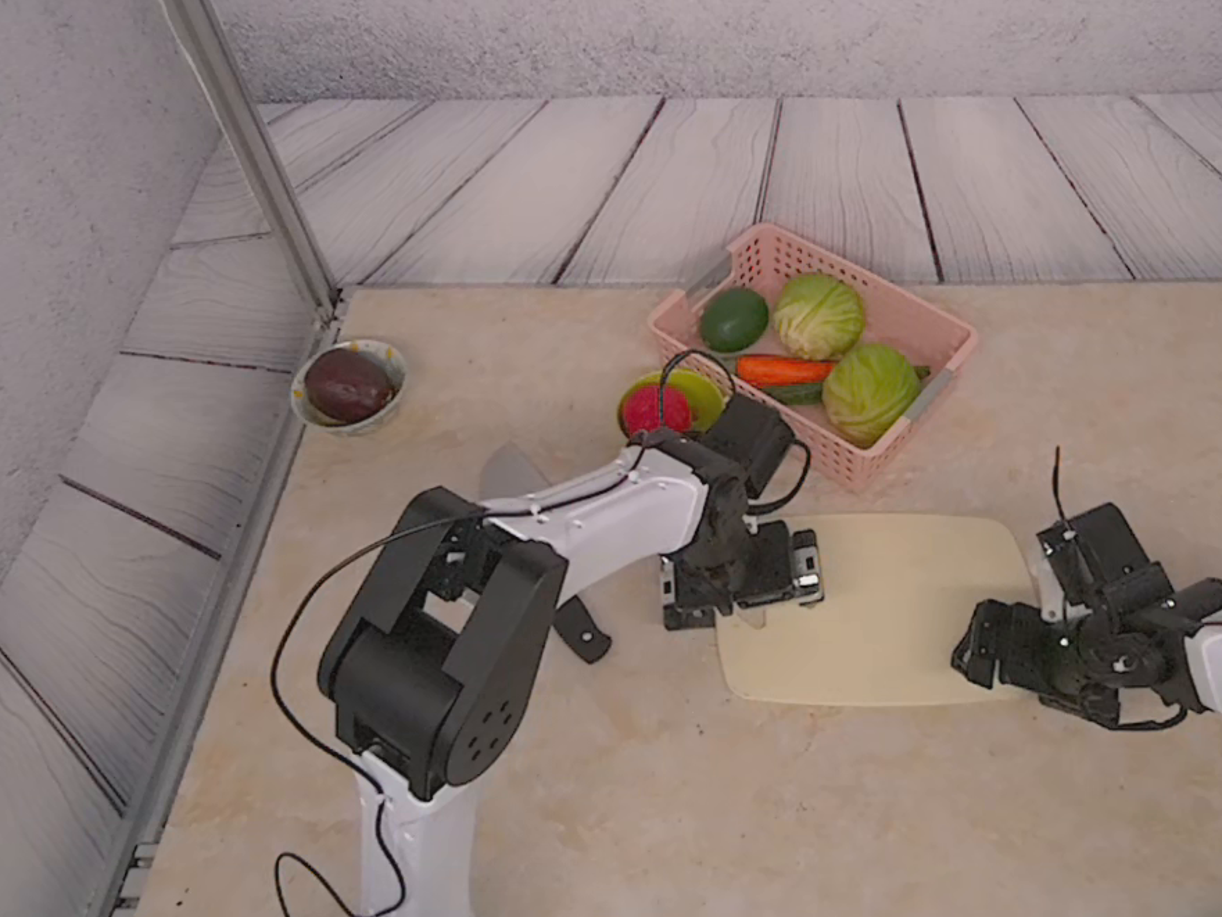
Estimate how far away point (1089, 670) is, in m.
0.762
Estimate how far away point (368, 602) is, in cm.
53.9
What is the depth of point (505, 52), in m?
1.043
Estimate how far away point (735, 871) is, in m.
0.823
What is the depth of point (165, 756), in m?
0.927
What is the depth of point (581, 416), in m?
1.113
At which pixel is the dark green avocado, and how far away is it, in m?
(733, 318), 1.150 m
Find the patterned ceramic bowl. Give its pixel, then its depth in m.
(390, 355), 1.118 m
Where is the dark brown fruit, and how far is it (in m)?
(344, 383), 1.065 m
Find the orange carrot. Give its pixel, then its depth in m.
(758, 369), 1.120 m
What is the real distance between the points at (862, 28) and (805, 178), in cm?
18.7
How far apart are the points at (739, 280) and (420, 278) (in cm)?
39.7
